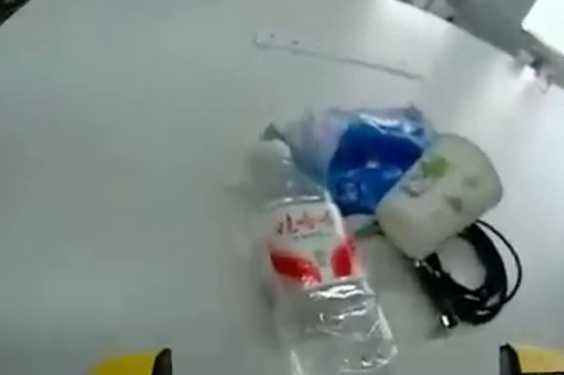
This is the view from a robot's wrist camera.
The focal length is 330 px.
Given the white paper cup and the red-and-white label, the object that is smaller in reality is the red-and-white label.
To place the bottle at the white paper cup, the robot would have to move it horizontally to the right in the image.
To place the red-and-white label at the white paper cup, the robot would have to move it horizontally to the right in the image.
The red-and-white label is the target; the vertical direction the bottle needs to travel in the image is up.
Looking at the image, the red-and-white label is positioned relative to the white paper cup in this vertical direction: down.
